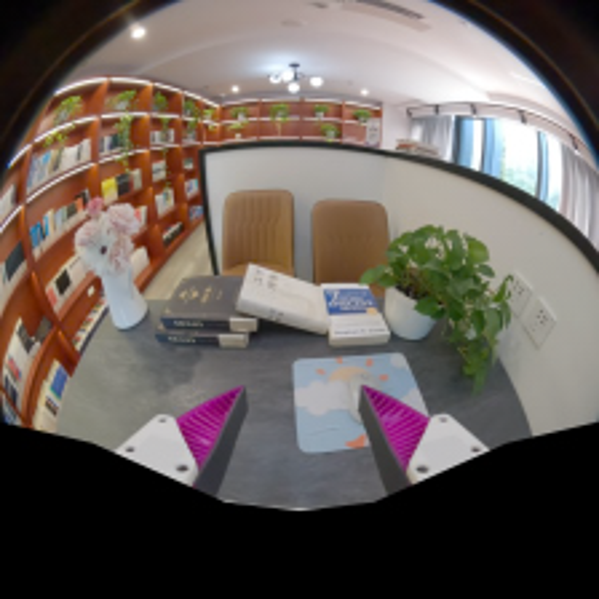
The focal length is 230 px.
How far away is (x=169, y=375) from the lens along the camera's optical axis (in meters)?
0.430

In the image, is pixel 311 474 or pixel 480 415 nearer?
pixel 311 474

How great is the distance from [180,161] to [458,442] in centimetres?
337.7

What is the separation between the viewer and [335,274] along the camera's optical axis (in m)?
1.126

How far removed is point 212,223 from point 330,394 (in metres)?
1.358

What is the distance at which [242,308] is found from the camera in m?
0.483

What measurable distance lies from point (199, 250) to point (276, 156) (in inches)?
77.19

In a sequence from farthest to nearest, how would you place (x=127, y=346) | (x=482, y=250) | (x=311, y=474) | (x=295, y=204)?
1. (x=295, y=204)
2. (x=127, y=346)
3. (x=482, y=250)
4. (x=311, y=474)

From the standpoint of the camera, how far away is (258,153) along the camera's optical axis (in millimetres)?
1169

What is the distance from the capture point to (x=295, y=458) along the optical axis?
12.43 inches

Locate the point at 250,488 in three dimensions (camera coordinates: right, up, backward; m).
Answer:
(-0.079, -0.297, -0.267)

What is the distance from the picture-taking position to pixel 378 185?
1.285 meters

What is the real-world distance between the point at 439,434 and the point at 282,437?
334 mm

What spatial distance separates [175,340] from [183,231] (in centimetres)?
308.2

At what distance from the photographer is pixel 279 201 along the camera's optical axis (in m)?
1.234

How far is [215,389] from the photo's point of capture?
0.417 metres

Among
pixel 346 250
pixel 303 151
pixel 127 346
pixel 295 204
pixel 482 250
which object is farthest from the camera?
pixel 295 204

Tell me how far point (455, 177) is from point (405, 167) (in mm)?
440

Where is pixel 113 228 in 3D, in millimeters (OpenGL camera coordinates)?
(-401, 151, -362)

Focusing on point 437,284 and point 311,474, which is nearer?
point 311,474

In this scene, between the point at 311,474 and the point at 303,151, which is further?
the point at 303,151

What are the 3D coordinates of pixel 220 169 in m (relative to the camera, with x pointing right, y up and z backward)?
(-0.484, 0.785, -1.210)

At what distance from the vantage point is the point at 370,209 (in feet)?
3.465
